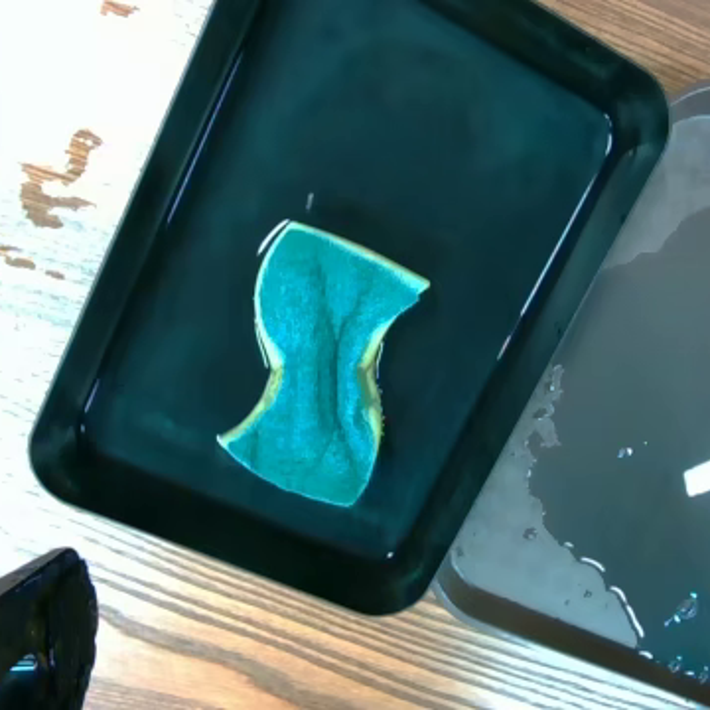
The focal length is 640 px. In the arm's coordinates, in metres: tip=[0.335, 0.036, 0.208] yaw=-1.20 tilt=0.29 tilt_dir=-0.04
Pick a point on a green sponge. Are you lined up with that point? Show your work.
Green sponge: pixel (336, 292)
Where the gripper would land: (360, 353)
Error right in the image: about -0.010 m
Error up in the image: about 0.026 m
Image right, in the arm's axes = (cos(yaw), sin(yaw)) = (cos(-1.20), sin(-1.20)) = (0.362, -0.932)
Image up, in the arm's axes = (-sin(yaw), cos(yaw)) = (0.932, 0.362)
Move = error right * image right + error up * image up = -0.010 * (0.362, -0.932) + 0.026 * (0.932, 0.362) = (0.021, 0.019) m
Target = tip + move = (0.335, 0.036) + (0.021, 0.019) = (0.356, 0.055) m
Distance to move = sqrt(0.021^2 + 0.019^2) = 0.028 m
Lined up (within 0.02 m)? 0.028 >= 0.02, so no
